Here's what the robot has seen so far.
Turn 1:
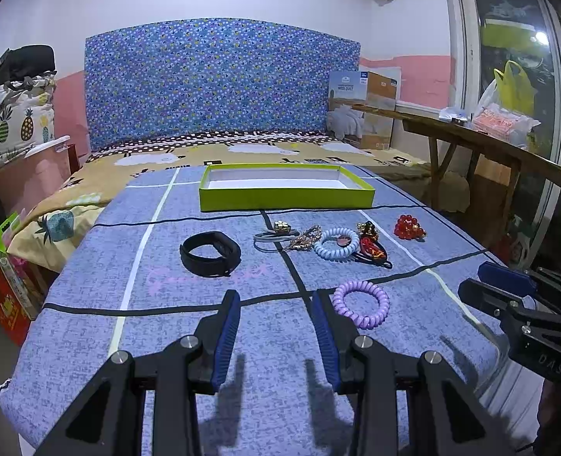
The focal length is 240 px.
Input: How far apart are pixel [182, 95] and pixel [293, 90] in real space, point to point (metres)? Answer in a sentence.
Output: In the real scene, pixel [182, 95] and pixel [293, 90] are separated by 0.8 metres, point to point.
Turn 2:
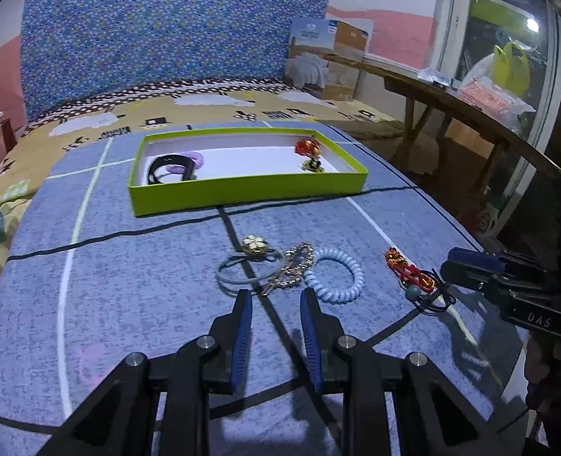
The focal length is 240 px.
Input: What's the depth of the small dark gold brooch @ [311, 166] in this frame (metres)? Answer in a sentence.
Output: Along the camera's viewing axis, the small dark gold brooch @ [311, 166] is 0.3 metres out.
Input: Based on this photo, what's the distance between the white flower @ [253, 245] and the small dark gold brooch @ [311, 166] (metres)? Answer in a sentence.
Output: Between the white flower @ [253, 245] and the small dark gold brooch @ [311, 166], the distance is 0.2 metres.
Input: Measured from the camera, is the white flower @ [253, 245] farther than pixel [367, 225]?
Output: nope
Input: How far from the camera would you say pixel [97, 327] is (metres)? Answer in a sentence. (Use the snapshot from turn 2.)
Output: The image puts pixel [97, 327] at a depth of 0.1 metres.
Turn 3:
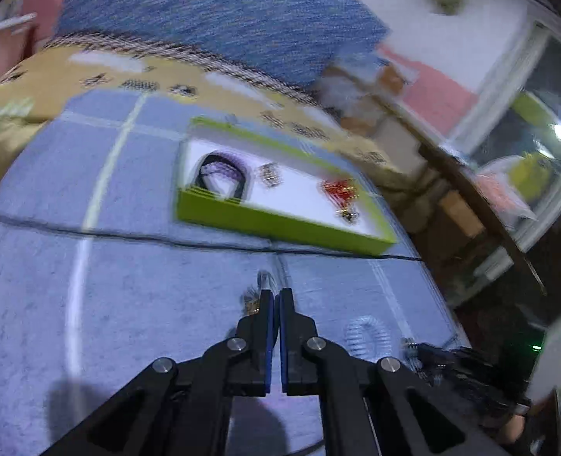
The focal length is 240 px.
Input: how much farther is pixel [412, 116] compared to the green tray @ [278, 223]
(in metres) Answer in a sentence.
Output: How much farther pixel [412, 116] is than the green tray @ [278, 223] from the camera: 1.0 metres.
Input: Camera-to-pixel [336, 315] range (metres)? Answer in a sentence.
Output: Pixel [336, 315] is at a depth of 0.2 metres.
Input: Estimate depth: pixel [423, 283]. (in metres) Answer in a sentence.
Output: In this image, the depth of pixel [423, 283] is roughly 0.3 metres.
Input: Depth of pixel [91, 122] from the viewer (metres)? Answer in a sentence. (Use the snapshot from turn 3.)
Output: Pixel [91, 122] sits 0.2 metres from the camera.
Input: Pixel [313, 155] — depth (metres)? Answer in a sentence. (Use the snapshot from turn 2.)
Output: In camera coordinates, pixel [313, 155] has a depth of 0.4 metres.
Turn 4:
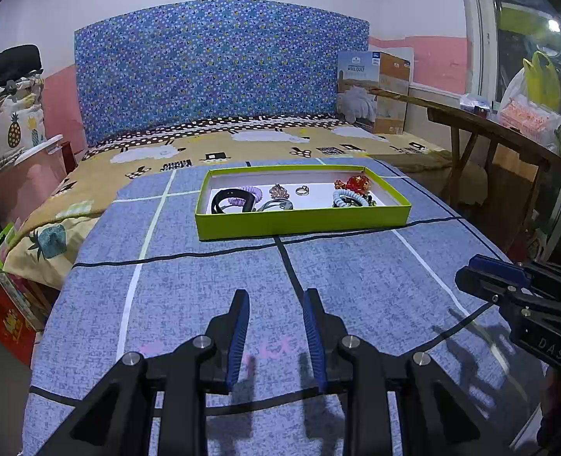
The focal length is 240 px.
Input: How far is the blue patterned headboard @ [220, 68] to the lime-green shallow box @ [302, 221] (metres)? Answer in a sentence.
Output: The lime-green shallow box @ [302, 221] lies at a distance from the blue patterned headboard @ [220, 68] of about 1.3 metres.
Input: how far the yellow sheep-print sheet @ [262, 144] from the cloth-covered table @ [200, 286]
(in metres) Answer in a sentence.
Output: Between the yellow sheep-print sheet @ [262, 144] and the cloth-covered table @ [200, 286], the distance is 0.8 metres.
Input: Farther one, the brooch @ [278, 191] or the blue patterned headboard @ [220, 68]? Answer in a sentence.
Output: In this photo, of the brooch @ [278, 191] and the blue patterned headboard @ [220, 68], the more distant one is the blue patterned headboard.
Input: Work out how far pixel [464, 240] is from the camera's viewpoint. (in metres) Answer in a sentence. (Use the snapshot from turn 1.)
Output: Measured from the camera, pixel [464, 240] is 0.3 metres away.
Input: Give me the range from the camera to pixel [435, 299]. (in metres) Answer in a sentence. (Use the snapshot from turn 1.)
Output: From where the picture was taken, pixel [435, 299] is about 0.2 metres away.
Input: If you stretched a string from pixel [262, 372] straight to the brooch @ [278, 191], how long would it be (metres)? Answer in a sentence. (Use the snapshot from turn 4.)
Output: The distance of pixel [262, 372] from the brooch @ [278, 191] is about 0.3 metres.
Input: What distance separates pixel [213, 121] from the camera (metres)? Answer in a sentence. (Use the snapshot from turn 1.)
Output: Pixel [213, 121] sits 1.4 metres from the camera.
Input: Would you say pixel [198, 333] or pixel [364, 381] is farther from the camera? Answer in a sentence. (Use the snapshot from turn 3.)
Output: Of the two, pixel [198, 333] and pixel [364, 381], the farther is pixel [198, 333].
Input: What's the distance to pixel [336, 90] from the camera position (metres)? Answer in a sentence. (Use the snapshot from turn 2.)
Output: Pixel [336, 90] has a depth from the camera of 1.2 metres.
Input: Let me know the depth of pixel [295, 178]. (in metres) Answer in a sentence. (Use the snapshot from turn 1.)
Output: Seen from the camera, pixel [295, 178] lies at a depth of 0.5 metres.
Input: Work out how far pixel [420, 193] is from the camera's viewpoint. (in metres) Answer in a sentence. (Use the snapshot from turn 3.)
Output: Seen from the camera, pixel [420, 193] lies at a depth of 0.9 metres.
